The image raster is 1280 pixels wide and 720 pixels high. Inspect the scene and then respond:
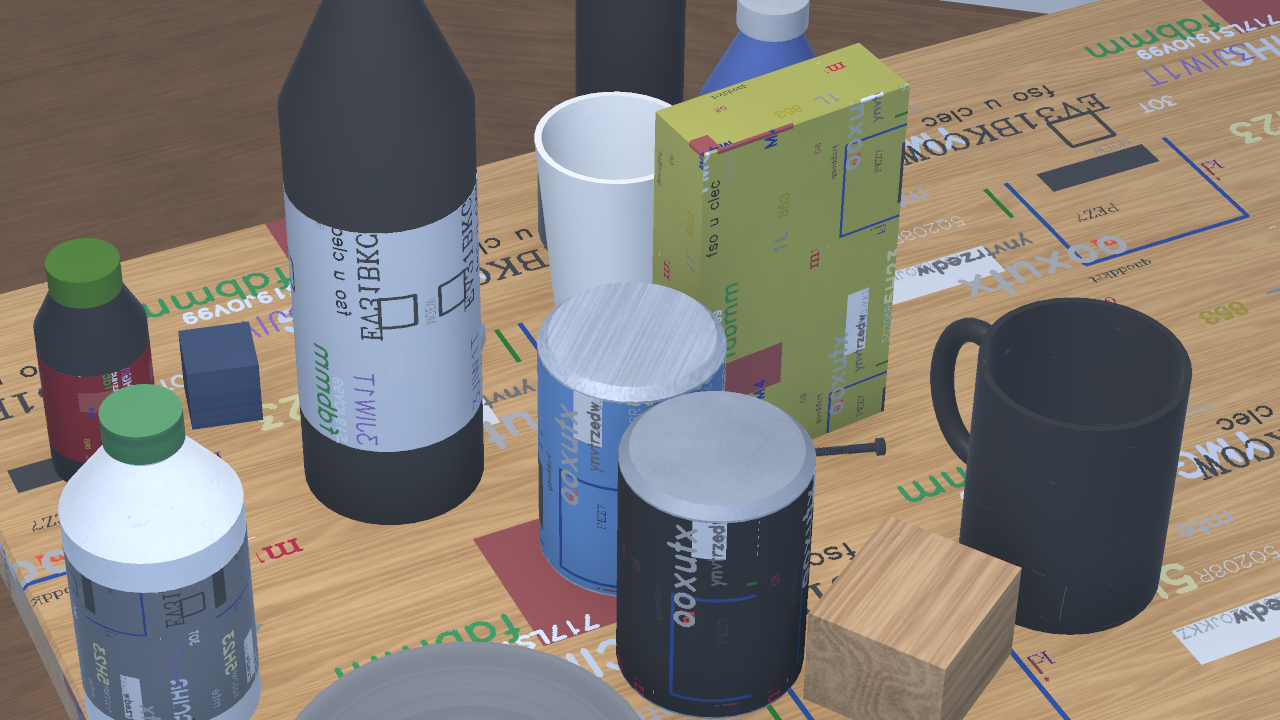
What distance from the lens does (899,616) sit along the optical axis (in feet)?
3.868

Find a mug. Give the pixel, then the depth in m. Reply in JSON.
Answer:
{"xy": [1062, 474], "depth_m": 1.187}

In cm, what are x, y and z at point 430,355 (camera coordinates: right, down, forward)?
(-8.3, -0.2, 123.5)

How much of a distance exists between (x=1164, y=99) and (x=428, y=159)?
1.633 feet

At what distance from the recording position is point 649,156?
134.5 cm

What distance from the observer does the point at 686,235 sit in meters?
1.233

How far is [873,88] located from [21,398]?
39.8 cm

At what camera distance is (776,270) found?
125.7cm

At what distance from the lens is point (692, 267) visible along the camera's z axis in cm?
123.8

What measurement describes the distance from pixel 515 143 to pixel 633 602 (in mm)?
1293

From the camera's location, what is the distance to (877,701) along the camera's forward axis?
118.7cm

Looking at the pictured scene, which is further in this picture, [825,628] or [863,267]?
[863,267]

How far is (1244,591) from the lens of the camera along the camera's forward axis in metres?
1.259

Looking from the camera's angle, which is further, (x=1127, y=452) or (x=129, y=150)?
(x=129, y=150)

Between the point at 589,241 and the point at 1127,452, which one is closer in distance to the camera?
the point at 1127,452

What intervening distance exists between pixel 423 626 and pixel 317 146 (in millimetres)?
201

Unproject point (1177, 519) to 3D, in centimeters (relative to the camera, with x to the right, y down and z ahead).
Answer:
(22.4, 6.6, 129.3)

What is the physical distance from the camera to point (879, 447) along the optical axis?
4.322 ft
